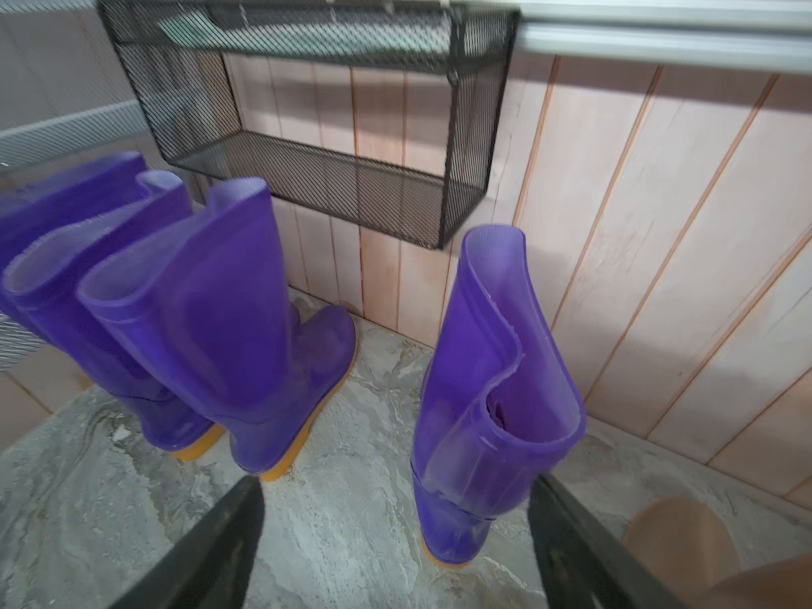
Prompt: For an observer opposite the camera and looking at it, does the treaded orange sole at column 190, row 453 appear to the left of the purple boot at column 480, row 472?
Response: no

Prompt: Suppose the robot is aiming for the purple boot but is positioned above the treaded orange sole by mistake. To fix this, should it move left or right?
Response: right

